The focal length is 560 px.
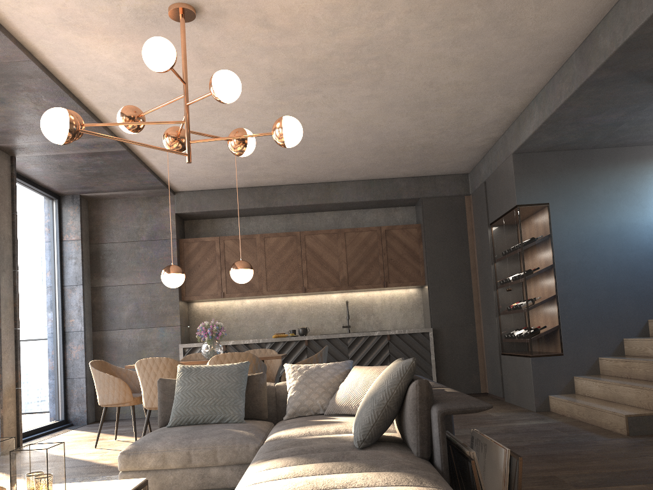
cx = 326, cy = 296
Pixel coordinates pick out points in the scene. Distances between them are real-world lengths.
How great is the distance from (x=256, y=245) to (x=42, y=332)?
2.91 meters

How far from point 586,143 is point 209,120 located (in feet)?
12.7

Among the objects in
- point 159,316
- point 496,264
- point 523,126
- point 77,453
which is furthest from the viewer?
point 159,316

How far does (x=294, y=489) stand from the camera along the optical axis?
6.57 ft

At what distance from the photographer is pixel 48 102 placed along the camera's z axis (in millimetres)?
4691

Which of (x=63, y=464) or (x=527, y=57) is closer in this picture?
(x=63, y=464)

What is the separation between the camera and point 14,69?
4.13 metres

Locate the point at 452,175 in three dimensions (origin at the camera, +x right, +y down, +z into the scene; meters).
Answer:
(1.74, -1.68, 7.80)

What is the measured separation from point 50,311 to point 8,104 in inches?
121

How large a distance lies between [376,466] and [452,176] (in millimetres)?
6223

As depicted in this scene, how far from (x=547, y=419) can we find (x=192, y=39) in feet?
14.7

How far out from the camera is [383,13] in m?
3.80

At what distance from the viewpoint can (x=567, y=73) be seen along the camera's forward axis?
465cm

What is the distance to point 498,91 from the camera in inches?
204

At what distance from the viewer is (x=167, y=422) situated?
3999 millimetres

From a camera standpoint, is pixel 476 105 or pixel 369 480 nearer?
pixel 369 480

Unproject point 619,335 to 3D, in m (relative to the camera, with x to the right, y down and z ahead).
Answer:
(3.08, 0.41, 5.92)

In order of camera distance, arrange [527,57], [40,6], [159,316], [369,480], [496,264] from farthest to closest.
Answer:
[159,316] → [496,264] → [527,57] → [40,6] → [369,480]

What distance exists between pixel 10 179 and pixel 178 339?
2.84 m

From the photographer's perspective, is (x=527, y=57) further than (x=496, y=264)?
No

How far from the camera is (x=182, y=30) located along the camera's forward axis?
11.8 ft

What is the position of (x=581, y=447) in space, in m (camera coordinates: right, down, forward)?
(1.84, 1.09, 4.07)

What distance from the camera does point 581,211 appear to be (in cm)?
602
